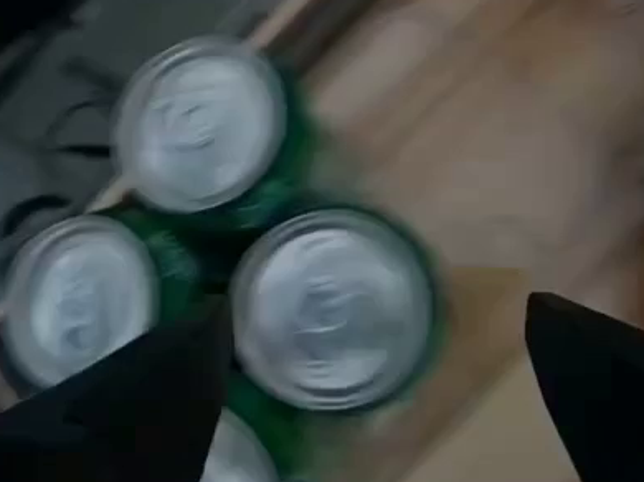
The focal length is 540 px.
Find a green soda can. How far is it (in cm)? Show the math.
Position in the image: (106, 271)
Endpoints: (2, 333), (175, 239)
Size in the image = sqrt((175 - 2)**2 + (333 - 239)**2) = 197 px
Actual size ~ 6.3 cm
Distance = focal length * actual size / size in the image = 540 * 6.3 / 197 = 17.3 cm
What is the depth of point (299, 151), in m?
0.17
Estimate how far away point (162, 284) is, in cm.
15.8
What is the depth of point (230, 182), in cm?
15.8
